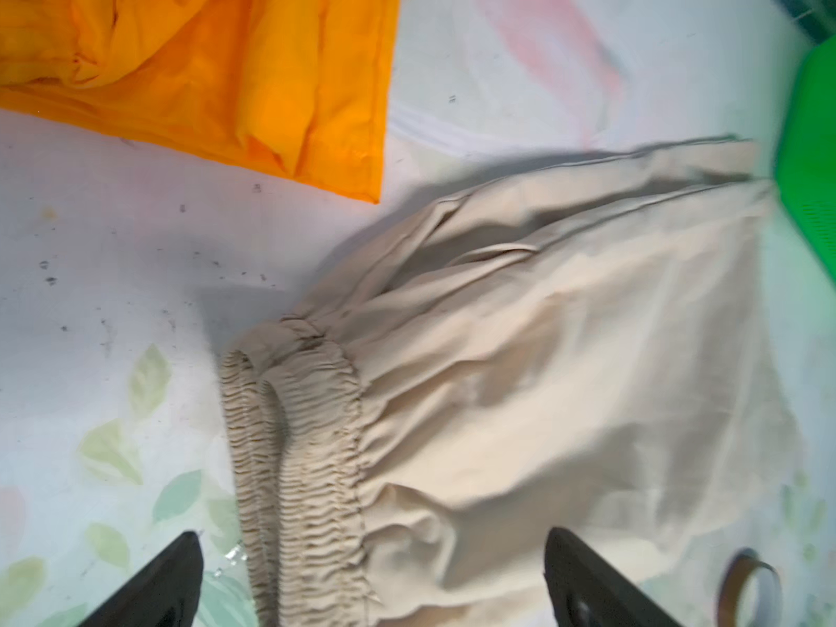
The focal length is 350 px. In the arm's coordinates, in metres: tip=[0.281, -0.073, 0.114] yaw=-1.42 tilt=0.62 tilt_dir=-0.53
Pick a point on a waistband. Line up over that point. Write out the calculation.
Waistband: at (297, 434)
Going straight down, the gripper lands at: (311, 467)
Gap right in the image ≈ -0.007 m
Gap up in the image ≈ 0.015 m
Image right, in the arm's axes = (cos(yaw), sin(yaw)) = (cos(-1.42), sin(-1.42)) = (0.150, -0.989)
Image up, in the arm's axes = (-sin(yaw), cos(yaw)) = (0.989, 0.150)
Move = gap right × image right + gap up × image up = -0.007 × (0.150, -0.989) + 0.015 × (0.989, 0.150) = (0.014, 0.009) m
Target = tip + move = (0.281, -0.073) + (0.014, 0.009) = (0.295, -0.064) m
Distance to move = √(0.014² + 0.009²) = 0.017 m
Already lined up (within 0.02 m)? 0.017 < 0.02, so yes
